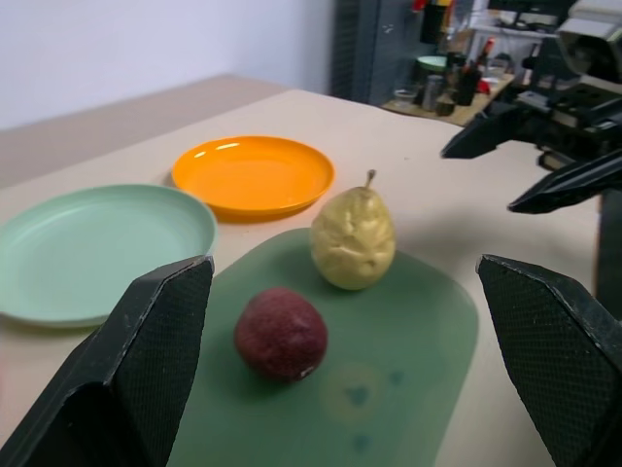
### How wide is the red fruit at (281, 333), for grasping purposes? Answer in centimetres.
That'd be about 5.7 cm.

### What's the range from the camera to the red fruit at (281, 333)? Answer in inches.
Its depth is about 8.7 in.

